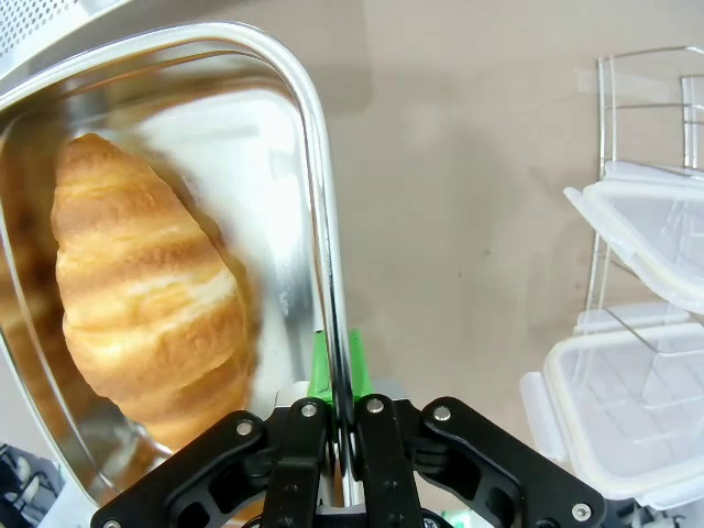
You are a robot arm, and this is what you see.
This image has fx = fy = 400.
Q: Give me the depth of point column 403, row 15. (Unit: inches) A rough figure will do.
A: Roughly 9 in from the viewpoint.
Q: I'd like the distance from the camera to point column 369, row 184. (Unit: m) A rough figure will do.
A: Point column 369, row 184 sits about 0.27 m away.
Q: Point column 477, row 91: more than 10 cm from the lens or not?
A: yes
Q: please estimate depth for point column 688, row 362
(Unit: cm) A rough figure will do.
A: It's roughly 23 cm from the lens.
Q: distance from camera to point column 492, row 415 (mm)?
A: Point column 492, row 415 sits about 332 mm away.
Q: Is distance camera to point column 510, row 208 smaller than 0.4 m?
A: yes
